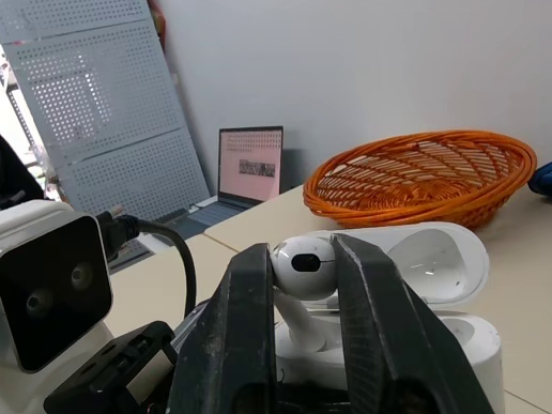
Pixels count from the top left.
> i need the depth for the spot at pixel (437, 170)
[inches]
24.2 inches
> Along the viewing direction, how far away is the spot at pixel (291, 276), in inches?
3.6 inches
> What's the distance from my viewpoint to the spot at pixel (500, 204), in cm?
45.7 centimeters
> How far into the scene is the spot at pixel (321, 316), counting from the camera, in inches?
4.0 inches
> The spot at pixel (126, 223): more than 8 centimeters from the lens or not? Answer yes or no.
yes
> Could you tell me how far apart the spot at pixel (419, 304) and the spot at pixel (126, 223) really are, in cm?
12.7 centimeters
